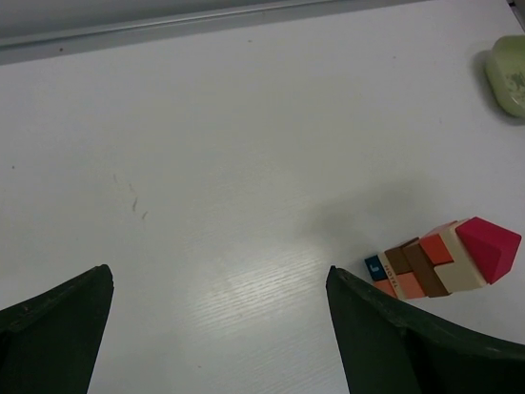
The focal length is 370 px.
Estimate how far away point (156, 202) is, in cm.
44.3
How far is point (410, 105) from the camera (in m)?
0.568
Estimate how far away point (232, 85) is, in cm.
51.0
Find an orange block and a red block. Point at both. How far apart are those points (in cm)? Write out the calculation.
Orange block: pixel (410, 285), depth ≈ 41.7 cm
Red block: pixel (491, 243), depth ≈ 31.7 cm
Offset across the image ≈ 5.6 cm
Depth offset = 41.7 − 31.7 = 10.0 cm
Distance = √(offset across the image² + depth offset²) = √(5.6² + 10.0²) = 11.5 cm
